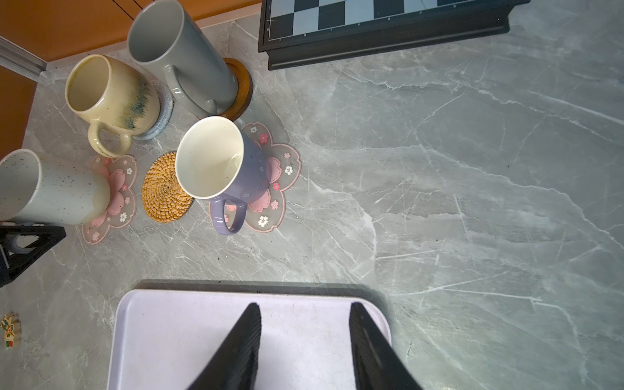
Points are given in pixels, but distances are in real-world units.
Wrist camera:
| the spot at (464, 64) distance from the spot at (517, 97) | 7 centimetres |
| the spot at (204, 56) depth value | 27 centimetres |
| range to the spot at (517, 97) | 25 centimetres |
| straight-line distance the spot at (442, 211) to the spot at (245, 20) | 42 centimetres |
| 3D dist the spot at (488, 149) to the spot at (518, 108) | 6 centimetres |
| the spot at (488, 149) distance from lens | 25 centimetres |
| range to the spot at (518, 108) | 25 centimetres |
